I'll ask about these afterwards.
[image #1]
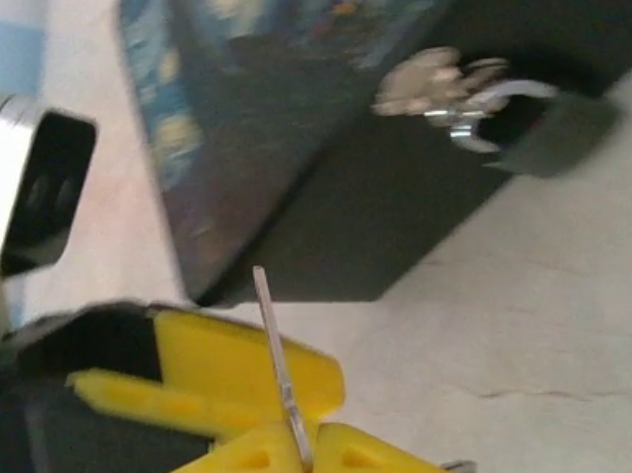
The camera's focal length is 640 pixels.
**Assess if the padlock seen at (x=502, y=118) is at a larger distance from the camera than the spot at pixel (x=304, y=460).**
yes

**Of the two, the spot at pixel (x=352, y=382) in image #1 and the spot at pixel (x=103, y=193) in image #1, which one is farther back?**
the spot at pixel (x=103, y=193) in image #1

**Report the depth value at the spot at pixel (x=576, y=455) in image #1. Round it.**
20 cm

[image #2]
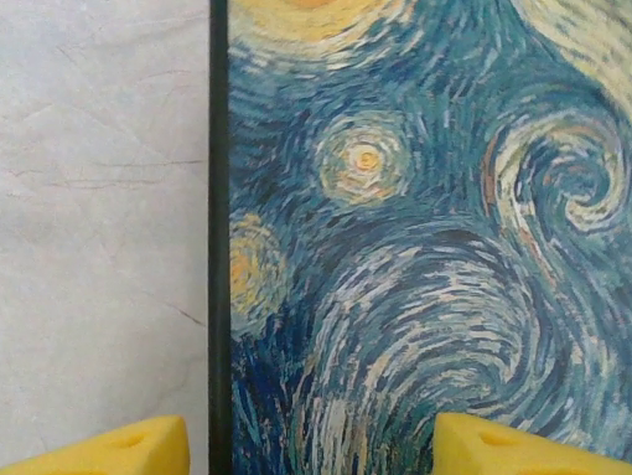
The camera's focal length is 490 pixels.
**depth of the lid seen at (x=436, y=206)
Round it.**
11 cm

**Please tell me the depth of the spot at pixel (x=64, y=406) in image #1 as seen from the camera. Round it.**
12 cm

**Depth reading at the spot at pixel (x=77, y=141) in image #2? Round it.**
17 cm

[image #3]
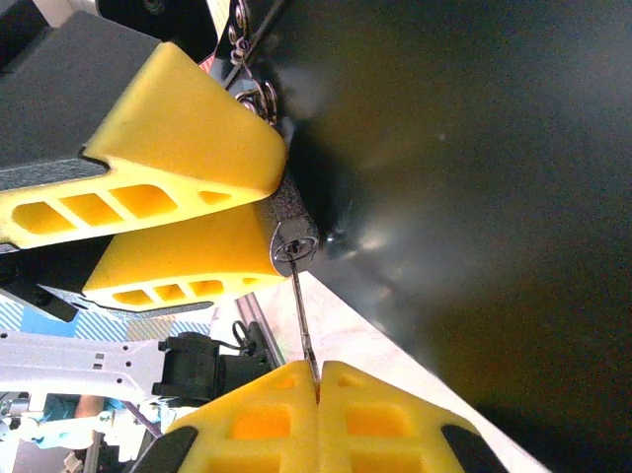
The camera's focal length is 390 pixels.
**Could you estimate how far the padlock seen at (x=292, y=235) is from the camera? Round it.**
9 cm

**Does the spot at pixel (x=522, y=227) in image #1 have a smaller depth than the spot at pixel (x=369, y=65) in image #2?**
no

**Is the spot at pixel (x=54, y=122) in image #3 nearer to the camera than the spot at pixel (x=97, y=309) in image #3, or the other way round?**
the spot at pixel (x=54, y=122) in image #3

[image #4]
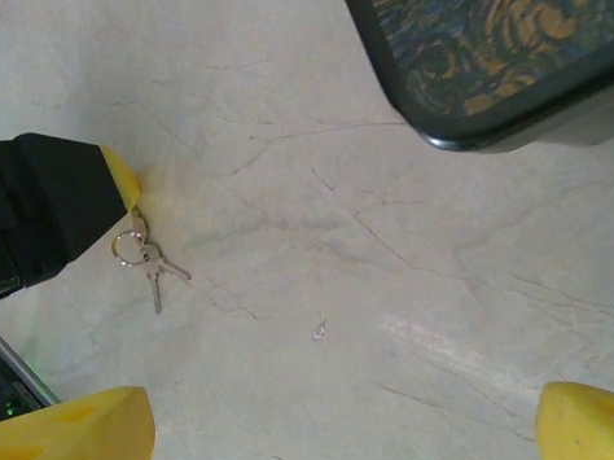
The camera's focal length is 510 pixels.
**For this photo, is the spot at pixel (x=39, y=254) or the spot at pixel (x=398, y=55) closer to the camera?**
the spot at pixel (x=398, y=55)

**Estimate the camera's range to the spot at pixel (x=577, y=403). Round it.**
8 cm

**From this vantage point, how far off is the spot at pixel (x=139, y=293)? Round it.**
30 cm

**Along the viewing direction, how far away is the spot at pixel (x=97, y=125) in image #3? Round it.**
7 cm

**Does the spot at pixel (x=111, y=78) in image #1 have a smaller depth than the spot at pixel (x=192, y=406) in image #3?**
no

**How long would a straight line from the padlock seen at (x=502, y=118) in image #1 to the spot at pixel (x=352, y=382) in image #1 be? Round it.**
15 cm

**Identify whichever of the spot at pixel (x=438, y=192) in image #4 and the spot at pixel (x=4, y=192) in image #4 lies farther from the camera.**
the spot at pixel (x=4, y=192) in image #4

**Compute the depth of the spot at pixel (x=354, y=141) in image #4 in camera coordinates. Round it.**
19 cm

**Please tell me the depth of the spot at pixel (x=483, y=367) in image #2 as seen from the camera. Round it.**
10 cm

